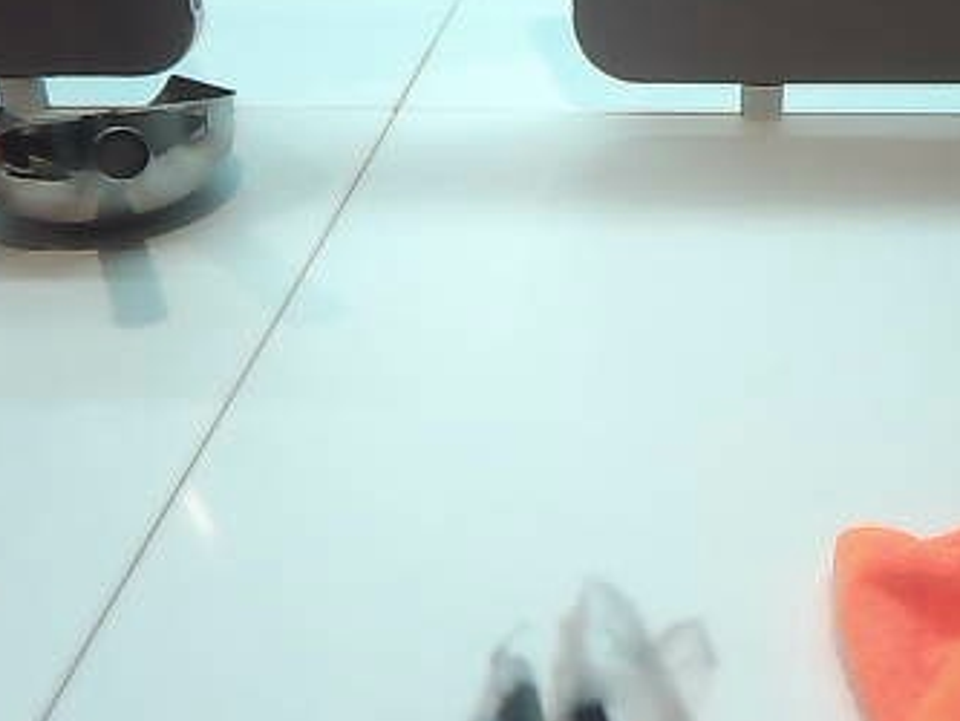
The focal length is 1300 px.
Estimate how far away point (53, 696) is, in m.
0.334
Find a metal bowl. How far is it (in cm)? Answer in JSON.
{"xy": [79, 168], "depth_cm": 55.5}
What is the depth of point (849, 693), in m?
0.333
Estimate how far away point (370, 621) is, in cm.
35.9
